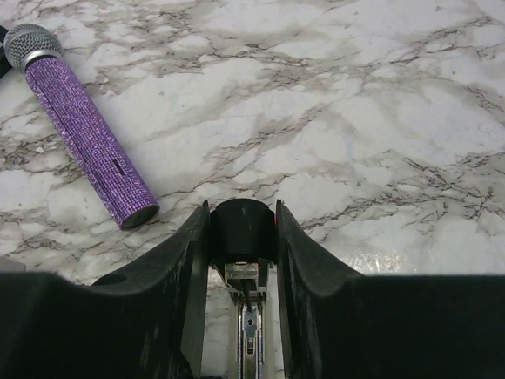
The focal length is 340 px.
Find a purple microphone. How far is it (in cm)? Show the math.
Pixel: (32, 48)
Edges: (62, 136), (98, 112)
Apparent size = sqrt((98 - 62)**2 + (136 - 112)**2) = 43 px
Real size ~ 3.8 cm
Distance = focal length * real size / apparent size = 340 * 3.8 / 43 = 30.0 cm
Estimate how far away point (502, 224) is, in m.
0.28
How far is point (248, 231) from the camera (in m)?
0.14
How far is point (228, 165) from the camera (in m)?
0.32
